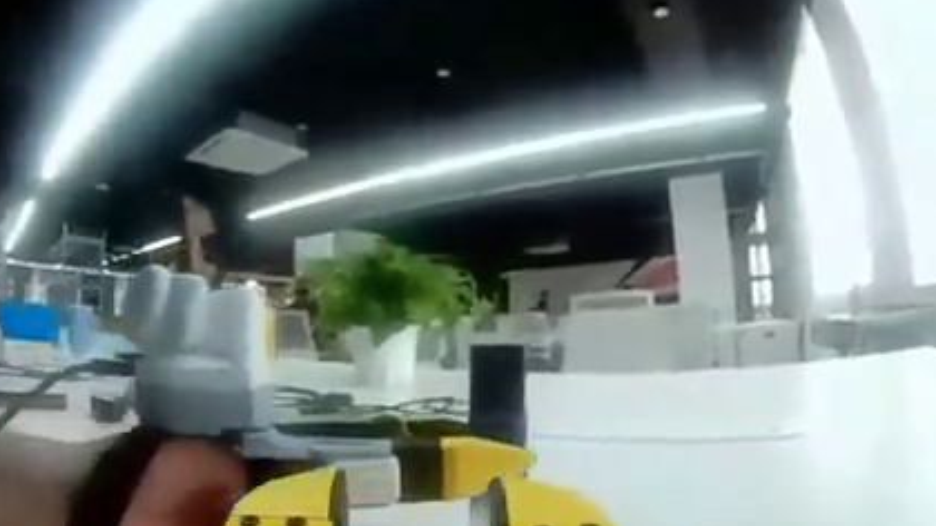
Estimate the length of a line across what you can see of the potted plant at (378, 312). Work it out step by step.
Actual size ≈ 27.6 cm
Opposite edges: (341, 340), (445, 263)
Apparent size = √((445 − 341)² + (340 − 263)²) = 129 px
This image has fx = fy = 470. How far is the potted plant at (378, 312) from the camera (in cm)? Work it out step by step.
Depth = focal length × actual size / apparent size = 470 × 27.6 / 129 = 100.6 cm
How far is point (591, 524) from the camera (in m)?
0.079
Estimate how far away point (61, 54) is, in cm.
233.8
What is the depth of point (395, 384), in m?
0.968
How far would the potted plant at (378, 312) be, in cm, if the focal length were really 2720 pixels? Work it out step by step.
Depth = focal length × actual size / apparent size = 2720 × 27.6 / 129 = 582.0 cm
